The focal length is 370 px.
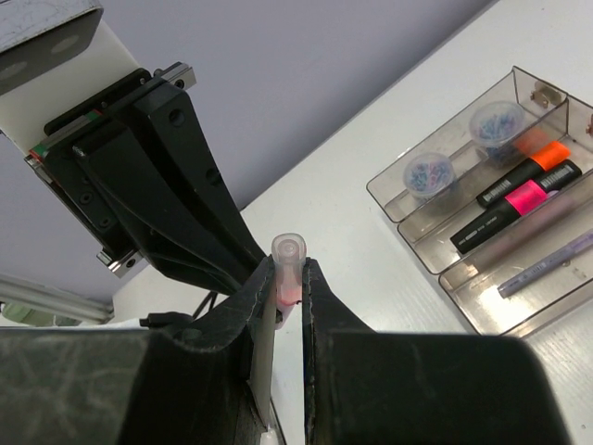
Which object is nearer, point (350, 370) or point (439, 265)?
point (350, 370)

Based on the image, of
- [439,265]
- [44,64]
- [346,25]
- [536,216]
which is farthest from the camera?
[346,25]

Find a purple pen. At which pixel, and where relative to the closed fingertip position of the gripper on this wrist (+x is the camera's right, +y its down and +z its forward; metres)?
(547, 264), offset (0.253, 0.026, 0.218)

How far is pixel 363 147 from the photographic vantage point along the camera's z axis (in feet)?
1.92

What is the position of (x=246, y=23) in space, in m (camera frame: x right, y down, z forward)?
(-0.080, -0.274, 0.503)

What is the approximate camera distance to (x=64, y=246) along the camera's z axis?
624 mm

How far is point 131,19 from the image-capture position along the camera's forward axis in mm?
446

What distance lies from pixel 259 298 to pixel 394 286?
38.3 cm

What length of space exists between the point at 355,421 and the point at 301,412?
47.0 centimetres

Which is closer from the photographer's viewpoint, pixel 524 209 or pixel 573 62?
pixel 524 209

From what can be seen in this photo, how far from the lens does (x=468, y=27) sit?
1.910 ft

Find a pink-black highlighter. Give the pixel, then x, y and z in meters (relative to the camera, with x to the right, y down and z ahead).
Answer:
(508,206), at (0.222, -0.016, 0.392)

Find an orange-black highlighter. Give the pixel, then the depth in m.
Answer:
[530,160], 0.418 m

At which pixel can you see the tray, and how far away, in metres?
(408,235), 0.469 metres

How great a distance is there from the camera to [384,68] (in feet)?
2.07

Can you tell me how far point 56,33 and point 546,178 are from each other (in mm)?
447

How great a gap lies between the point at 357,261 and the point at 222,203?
0.35 metres

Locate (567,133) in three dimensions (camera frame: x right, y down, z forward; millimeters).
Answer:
(305, -100, 416)

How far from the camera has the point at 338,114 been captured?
2.159ft

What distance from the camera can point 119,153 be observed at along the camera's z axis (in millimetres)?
142

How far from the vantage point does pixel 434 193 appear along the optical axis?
42.8cm
